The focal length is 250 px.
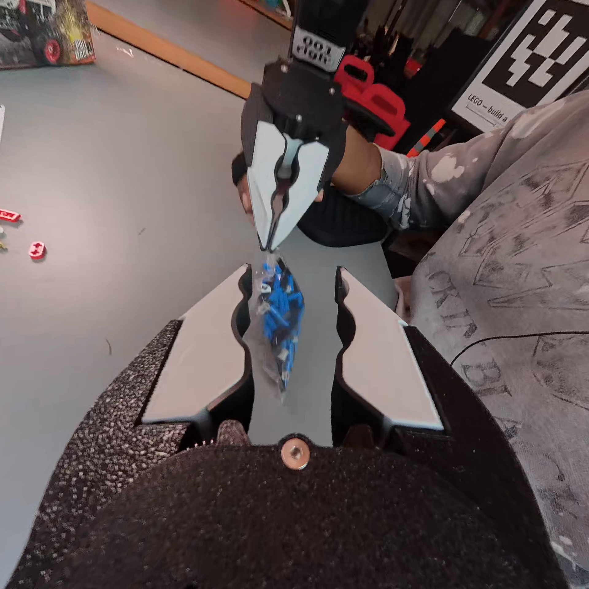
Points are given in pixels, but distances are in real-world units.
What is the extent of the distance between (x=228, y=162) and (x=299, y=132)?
207 millimetres

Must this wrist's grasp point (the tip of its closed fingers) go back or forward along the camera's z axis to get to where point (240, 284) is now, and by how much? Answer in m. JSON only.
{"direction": "back", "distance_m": 0.037}

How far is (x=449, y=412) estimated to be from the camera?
6.4 centimetres

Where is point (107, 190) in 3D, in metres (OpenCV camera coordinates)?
(-0.196, -0.108, 0.259)

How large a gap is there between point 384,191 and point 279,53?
82.7 centimetres

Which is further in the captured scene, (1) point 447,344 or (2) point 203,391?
(1) point 447,344

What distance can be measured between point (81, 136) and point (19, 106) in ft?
0.22

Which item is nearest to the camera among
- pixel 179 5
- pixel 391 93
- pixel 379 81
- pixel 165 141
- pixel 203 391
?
pixel 203 391

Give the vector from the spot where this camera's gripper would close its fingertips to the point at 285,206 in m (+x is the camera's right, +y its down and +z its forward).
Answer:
(-0.008, -0.059, 0.053)

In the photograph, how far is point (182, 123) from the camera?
0.39 metres

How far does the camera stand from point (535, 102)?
1.724 ft

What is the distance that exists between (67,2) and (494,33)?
6.54 m

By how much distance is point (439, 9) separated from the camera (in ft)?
13.72

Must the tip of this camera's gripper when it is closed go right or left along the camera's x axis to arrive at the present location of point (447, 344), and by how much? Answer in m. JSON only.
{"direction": "right", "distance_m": 0.157}

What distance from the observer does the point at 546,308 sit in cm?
20.1

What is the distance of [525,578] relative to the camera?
38mm

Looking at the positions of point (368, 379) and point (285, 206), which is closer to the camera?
point (368, 379)

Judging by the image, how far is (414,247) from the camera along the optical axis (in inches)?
80.25

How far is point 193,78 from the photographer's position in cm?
51.3

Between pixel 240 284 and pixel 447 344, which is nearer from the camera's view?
pixel 240 284

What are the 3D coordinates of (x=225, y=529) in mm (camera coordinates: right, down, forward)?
(-12, 40, 42)

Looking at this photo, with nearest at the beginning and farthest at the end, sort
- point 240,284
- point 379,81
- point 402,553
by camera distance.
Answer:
point 402,553, point 240,284, point 379,81

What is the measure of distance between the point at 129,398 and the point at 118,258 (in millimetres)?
200

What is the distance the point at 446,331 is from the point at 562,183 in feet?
0.55

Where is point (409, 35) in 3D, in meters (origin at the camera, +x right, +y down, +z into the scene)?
(2.043, -4.613, 4.405)

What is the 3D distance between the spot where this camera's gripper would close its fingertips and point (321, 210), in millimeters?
244

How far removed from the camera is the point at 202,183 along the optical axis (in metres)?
0.33
